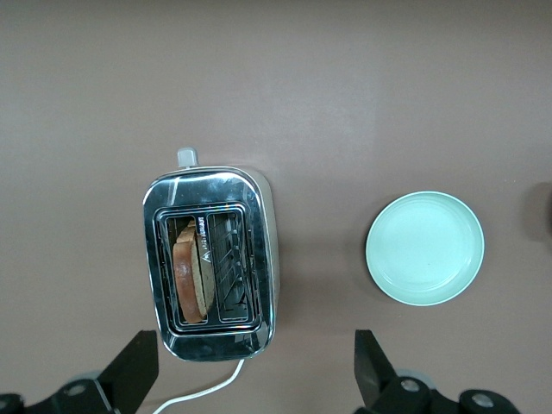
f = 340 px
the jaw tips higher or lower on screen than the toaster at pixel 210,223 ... lower
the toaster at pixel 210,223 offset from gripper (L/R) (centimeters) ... 7 left
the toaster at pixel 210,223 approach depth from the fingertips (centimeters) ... 25
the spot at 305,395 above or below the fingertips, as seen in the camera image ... below
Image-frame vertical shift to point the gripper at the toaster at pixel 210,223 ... up
